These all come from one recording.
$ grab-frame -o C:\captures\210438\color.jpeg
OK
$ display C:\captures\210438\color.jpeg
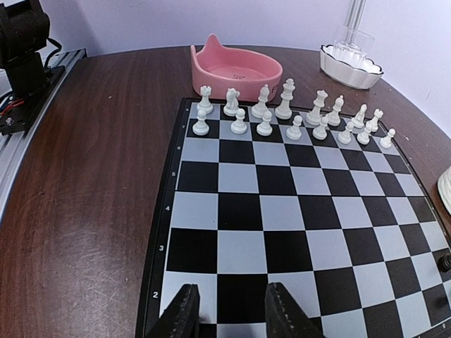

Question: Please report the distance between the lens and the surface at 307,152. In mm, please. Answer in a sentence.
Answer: From where the picture was taken, the surface at 307,152 is about 224mm away.

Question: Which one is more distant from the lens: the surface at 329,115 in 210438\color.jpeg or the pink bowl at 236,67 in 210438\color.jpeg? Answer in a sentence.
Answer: Between the surface at 329,115 in 210438\color.jpeg and the pink bowl at 236,67 in 210438\color.jpeg, the object deeper in the scene is the pink bowl at 236,67 in 210438\color.jpeg.

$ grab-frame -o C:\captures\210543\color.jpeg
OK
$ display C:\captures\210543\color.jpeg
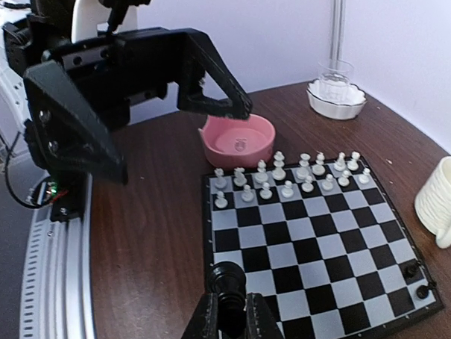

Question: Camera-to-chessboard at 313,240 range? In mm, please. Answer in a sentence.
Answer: The depth of the chessboard at 313,240 is 291mm.

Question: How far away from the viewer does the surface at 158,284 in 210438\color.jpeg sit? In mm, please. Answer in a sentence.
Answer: Measured from the camera, the surface at 158,284 in 210438\color.jpeg is 127mm away.

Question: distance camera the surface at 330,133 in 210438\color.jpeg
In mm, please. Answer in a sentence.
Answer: From where the picture was taken, the surface at 330,133 in 210438\color.jpeg is about 253mm away.

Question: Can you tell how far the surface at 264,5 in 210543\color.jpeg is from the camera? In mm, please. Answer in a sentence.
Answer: The depth of the surface at 264,5 in 210543\color.jpeg is 551mm.

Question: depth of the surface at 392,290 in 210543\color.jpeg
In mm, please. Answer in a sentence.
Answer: The estimated depth of the surface at 392,290 in 210543\color.jpeg from the camera is 224mm.

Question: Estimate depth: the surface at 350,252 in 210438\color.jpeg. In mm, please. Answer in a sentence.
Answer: The camera sees the surface at 350,252 in 210438\color.jpeg at a depth of 152mm.

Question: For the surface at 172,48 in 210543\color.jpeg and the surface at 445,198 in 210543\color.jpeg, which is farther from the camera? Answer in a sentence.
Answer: Of the surface at 172,48 in 210543\color.jpeg and the surface at 445,198 in 210543\color.jpeg, the one with the larger depth is the surface at 445,198 in 210543\color.jpeg.

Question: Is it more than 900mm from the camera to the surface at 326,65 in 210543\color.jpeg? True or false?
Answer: false

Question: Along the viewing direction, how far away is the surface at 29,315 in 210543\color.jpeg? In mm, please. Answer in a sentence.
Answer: The surface at 29,315 in 210543\color.jpeg sits 238mm from the camera.

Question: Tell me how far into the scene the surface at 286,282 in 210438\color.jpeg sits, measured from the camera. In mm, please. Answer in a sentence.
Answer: In camera coordinates, the surface at 286,282 in 210438\color.jpeg has a depth of 135mm.

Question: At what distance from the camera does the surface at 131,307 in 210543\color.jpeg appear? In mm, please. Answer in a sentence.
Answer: In camera coordinates, the surface at 131,307 in 210543\color.jpeg has a depth of 260mm.

